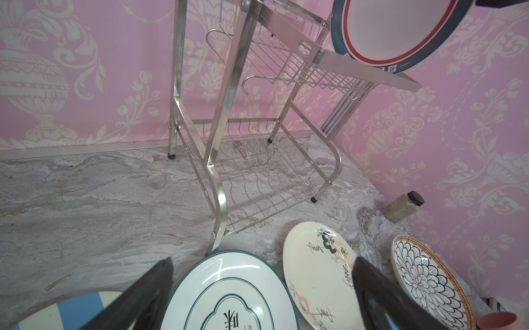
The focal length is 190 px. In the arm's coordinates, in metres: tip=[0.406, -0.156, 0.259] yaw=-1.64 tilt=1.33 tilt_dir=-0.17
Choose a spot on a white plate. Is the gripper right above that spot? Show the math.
White plate: pixel (229, 291)
Where the gripper would land: below the image
Offset right in the image ~ 0.045 m
Offset up in the image ~ 0.055 m
Image right, in the arm's axes = (cos(yaw), sin(yaw)) = (cos(-1.64), sin(-1.64)) = (-0.069, -0.998)
Image up, in the arm's axes = (-sin(yaw), cos(yaw)) = (0.998, -0.069)
Move = offset right * image right + offset up * image up = 0.045 * (-0.069, -0.998) + 0.055 * (0.998, -0.069) = (0.052, -0.049) m
New position = tip + move = (0.406, -0.156) + (0.052, -0.049) = (0.458, -0.205) m
Length of the move = sqrt(0.052**2 + (-0.049)**2) = 0.071 m
Lined up (within 0.02 m)? 0.071 >= 0.02, so no
